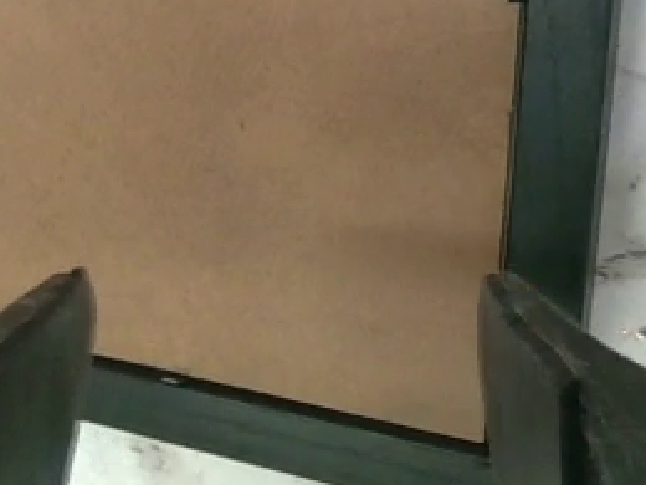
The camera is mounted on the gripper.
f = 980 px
3D dist the surface at (6, 28) to the surface at (304, 100): 7.8 cm.
3D dist the surface at (219, 269) to the surface at (113, 451): 6.9 cm.
3D dist the surface at (78, 113) to the surface at (349, 108): 6.7 cm.
distance from camera to the surface at (78, 113): 22.3 cm.
deeper object, the surface at (349, 108) vs the surface at (113, 451): The surface at (113, 451).
range to the surface at (304, 100): 19.9 cm.
